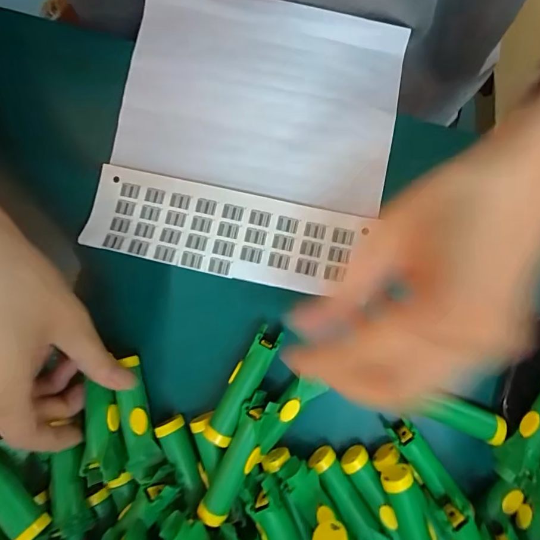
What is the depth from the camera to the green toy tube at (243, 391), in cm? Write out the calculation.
Opposite edges: (281, 331), (218, 447)
Actual span across the line of sight ≈ 9.1 cm
Span in pixels = √((281 - 218)² + (447 - 331)²) = 132 px
Focal length ≈ 380 px
Depth = focal length × actual span / span in pixels = 380 × 9.1 / 132 = 26.2 cm
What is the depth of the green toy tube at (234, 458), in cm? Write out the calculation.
Opposite edges: (261, 404), (206, 525)
Actual span across the line of sight ≈ 8.8 cm
Span in pixels = √((261 - 206)² + (525 - 404)²) = 133 px
Depth = focal length × actual span / span in pixels = 380 × 8.8 / 133 = 25.1 cm
